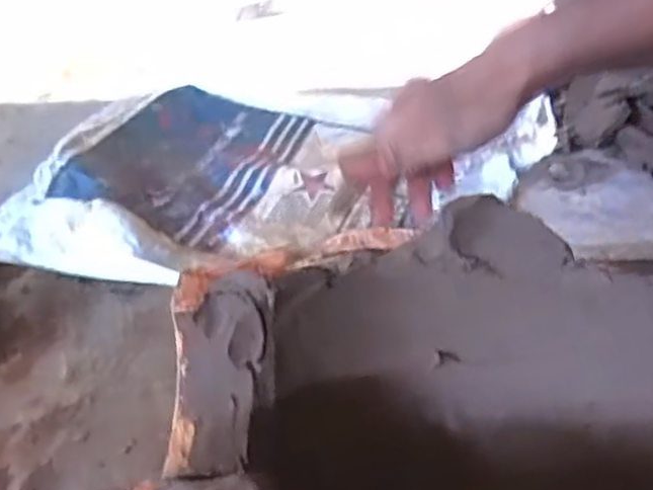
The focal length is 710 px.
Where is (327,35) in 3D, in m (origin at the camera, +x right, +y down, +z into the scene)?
(0.007, -0.466, 1.622)

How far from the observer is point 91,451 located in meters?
0.55

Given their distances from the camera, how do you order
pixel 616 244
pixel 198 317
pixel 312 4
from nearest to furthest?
pixel 198 317 → pixel 616 244 → pixel 312 4

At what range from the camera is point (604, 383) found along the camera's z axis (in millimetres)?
490

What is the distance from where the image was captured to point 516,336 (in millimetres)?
504

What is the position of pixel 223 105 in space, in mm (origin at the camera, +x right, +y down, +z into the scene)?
(-137, -187, 984)

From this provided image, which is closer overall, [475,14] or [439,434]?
[439,434]

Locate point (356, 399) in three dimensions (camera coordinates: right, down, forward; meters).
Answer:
(0.023, 0.115, 0.516)

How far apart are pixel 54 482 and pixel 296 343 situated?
0.21 m

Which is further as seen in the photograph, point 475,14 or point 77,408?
point 475,14

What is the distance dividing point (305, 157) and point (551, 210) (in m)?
0.30

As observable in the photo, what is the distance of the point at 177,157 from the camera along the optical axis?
0.86 m

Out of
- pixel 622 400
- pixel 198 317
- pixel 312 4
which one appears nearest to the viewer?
pixel 198 317

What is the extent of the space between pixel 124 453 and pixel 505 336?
0.30 metres

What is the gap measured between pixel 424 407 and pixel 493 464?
0.07m

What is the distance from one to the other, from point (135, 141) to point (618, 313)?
1.954ft

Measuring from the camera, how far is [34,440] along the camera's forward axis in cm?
55.7

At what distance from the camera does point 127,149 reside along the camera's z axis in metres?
0.83

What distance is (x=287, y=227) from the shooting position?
771 millimetres

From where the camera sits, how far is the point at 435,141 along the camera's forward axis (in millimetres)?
431

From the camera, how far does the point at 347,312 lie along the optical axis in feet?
1.65

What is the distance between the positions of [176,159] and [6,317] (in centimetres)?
27.6

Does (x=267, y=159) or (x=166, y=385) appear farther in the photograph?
(x=267, y=159)
